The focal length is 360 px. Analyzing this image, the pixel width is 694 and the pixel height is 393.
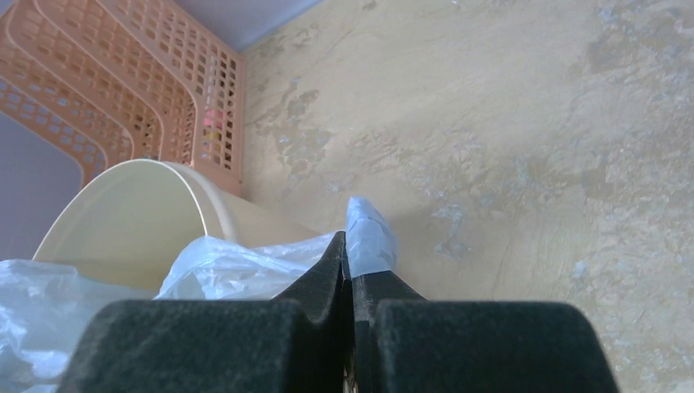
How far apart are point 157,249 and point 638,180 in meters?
0.42

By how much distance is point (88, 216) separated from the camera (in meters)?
0.28

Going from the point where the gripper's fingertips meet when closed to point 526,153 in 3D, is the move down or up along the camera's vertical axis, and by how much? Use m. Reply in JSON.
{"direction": "up", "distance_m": 0.064}

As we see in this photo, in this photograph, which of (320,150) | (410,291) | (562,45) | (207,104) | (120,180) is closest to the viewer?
(410,291)

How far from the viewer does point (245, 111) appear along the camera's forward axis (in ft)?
1.99

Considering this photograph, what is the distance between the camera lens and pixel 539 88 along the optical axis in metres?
0.36

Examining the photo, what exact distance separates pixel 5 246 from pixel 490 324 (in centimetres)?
90.8

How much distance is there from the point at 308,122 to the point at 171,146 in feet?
0.74

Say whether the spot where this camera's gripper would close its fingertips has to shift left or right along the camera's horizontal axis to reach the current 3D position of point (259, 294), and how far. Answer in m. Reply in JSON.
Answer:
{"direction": "left", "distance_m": 0.038}

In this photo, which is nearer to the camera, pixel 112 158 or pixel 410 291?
pixel 410 291

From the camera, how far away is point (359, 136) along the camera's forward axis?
46.4cm

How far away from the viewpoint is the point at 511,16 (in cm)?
40.3

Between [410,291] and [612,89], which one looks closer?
[410,291]

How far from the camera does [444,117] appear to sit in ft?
1.34

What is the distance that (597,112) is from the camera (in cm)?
32.8

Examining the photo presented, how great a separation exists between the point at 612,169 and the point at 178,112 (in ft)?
1.97

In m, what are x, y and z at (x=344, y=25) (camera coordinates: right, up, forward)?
(-0.015, 0.272, 0.545)

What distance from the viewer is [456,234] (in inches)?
14.25

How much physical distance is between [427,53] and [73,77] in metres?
0.53

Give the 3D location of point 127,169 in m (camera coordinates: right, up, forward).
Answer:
(-0.160, 0.024, 0.249)

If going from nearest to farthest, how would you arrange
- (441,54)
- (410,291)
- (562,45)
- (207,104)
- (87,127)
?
(410,291), (562,45), (441,54), (207,104), (87,127)

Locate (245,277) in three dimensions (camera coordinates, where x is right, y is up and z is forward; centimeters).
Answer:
(-4.8, -3.3, 15.9)

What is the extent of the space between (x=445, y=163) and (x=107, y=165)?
22.89 inches

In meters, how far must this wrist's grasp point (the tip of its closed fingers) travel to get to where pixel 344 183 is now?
0.31

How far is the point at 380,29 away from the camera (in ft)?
1.65

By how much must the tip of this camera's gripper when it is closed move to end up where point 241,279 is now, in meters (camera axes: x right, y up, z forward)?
(-0.049, -0.019, 0.009)

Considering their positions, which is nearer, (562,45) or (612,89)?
(612,89)
